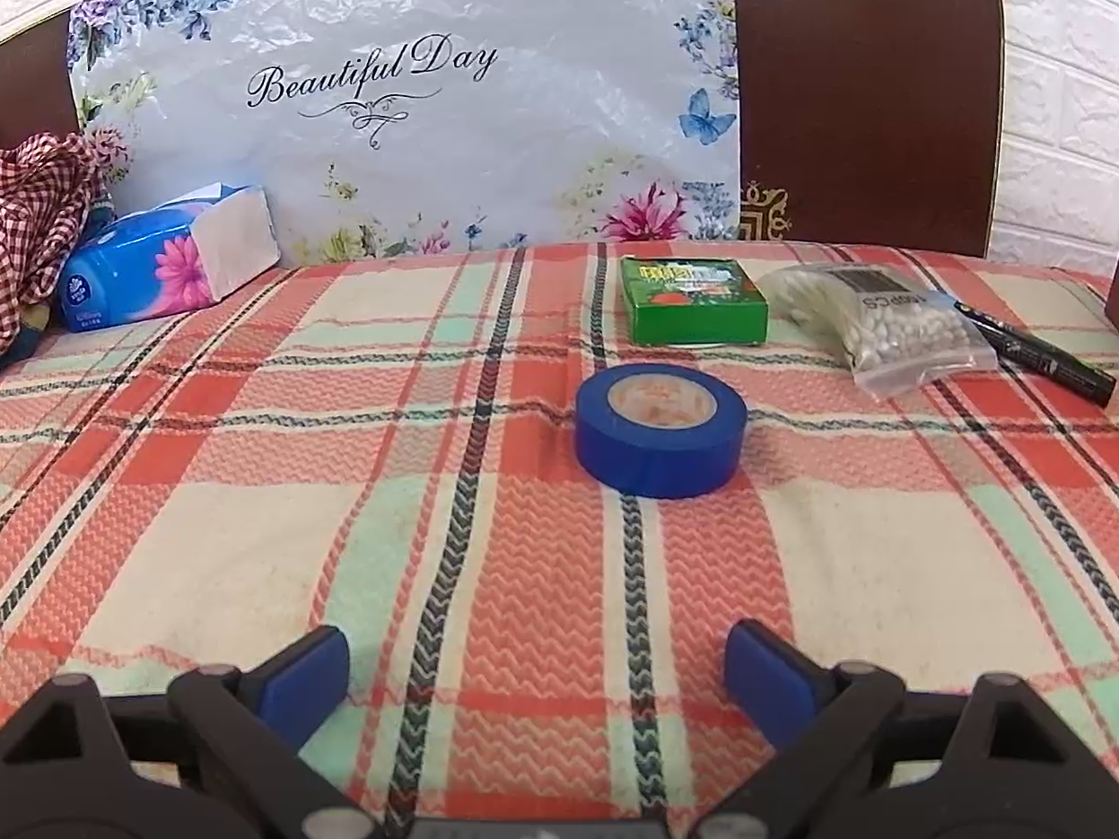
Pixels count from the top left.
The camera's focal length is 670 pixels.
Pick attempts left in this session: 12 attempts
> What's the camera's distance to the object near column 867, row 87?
34.6 centimeters
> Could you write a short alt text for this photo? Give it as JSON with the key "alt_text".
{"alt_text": "A gripper facing several small objects on a plaid cloth"}
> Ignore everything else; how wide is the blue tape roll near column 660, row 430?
5.2 centimeters
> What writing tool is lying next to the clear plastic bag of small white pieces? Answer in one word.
Marker
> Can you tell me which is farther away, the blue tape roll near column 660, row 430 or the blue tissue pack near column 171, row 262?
the blue tissue pack
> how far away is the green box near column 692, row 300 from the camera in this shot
27.2 centimeters
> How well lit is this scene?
Bright and evenly lit
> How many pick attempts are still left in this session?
There are 12 attempts left in this session.
